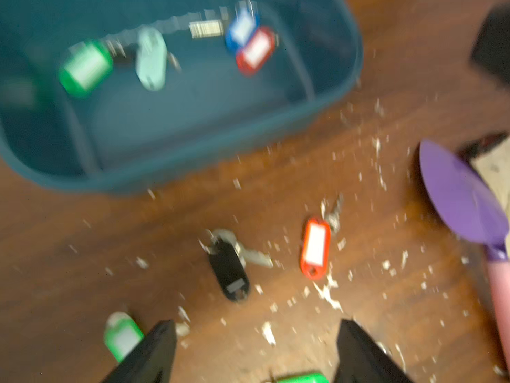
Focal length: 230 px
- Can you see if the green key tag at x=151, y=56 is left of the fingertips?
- yes
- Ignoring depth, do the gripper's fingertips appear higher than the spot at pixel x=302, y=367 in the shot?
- yes
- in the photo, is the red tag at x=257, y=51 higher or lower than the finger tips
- higher
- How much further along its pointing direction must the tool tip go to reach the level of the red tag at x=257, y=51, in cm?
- 19.8 cm
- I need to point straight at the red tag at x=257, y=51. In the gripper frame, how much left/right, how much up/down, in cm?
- 0.5 cm to the right / 10.0 cm up
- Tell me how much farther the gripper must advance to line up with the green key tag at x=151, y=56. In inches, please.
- 7.1 in
